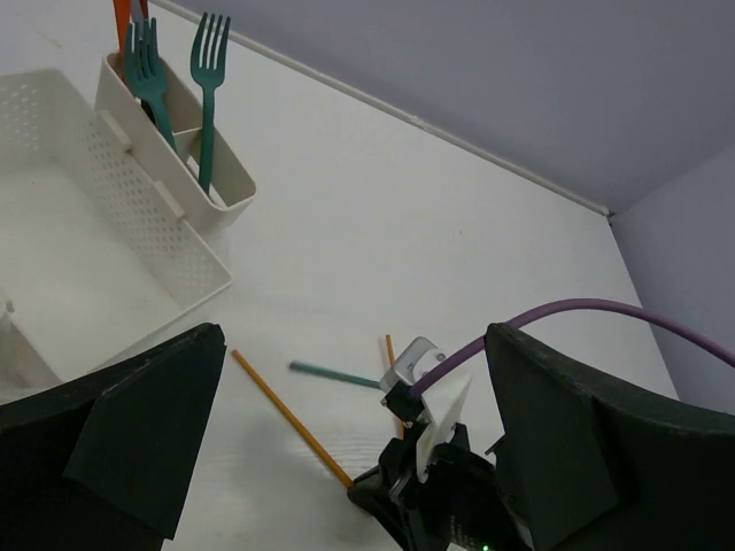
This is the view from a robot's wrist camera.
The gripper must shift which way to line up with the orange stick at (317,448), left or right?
left
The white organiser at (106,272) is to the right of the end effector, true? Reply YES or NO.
NO
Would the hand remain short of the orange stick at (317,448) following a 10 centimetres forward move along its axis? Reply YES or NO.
NO
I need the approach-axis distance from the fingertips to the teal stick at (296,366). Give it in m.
~0.119 metres
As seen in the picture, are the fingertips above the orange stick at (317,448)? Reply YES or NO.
YES
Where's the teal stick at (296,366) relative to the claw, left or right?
left
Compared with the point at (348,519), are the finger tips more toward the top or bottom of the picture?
top
